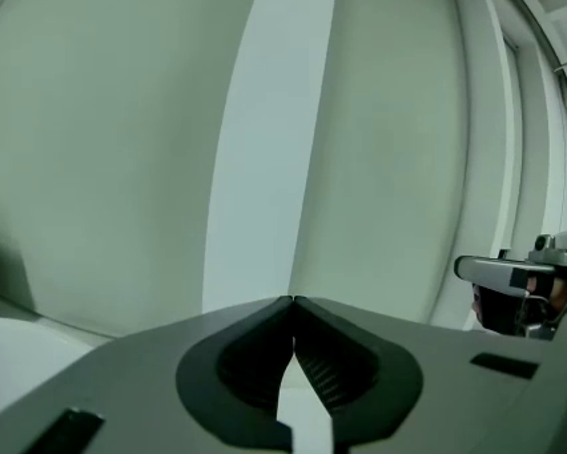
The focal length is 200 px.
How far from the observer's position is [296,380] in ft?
2.291

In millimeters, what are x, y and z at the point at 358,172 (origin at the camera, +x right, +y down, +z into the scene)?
(253, -179, 630)

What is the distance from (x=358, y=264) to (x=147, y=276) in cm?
72.6

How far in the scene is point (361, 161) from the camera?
62.2 cm

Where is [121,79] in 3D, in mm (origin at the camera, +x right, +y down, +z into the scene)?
(-514, -436, 422)

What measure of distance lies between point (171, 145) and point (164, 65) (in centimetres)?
26.0

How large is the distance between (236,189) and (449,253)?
3.307 feet

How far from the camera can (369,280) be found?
2.444 ft

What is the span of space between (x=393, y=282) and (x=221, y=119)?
87.8 cm

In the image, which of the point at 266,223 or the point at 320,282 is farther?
the point at 320,282

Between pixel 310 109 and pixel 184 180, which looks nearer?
pixel 310 109

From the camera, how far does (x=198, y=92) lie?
0.481 metres

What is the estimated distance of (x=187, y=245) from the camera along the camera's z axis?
587 mm

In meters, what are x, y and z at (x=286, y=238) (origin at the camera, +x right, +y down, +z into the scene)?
(0.008, 0.028, 0.461)

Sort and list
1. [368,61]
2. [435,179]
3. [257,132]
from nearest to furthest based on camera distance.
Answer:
[257,132]
[368,61]
[435,179]

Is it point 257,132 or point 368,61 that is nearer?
point 257,132

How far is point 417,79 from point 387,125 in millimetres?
283

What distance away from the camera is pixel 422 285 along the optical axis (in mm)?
820

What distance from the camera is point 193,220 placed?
572 millimetres

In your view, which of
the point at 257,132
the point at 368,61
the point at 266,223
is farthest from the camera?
the point at 368,61

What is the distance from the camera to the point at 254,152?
1.319 feet

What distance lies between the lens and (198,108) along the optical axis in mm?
494

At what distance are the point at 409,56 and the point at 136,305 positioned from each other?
4.602 feet
